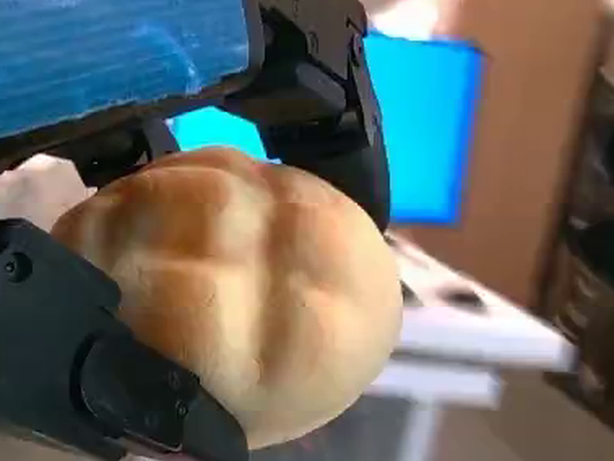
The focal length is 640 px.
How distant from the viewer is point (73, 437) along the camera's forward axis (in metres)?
0.086

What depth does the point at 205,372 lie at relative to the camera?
0.118 meters

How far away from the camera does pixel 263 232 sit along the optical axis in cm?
13.1

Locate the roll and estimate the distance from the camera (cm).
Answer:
[242, 291], 12.4 cm

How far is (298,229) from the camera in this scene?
0.131m

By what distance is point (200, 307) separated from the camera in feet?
0.389
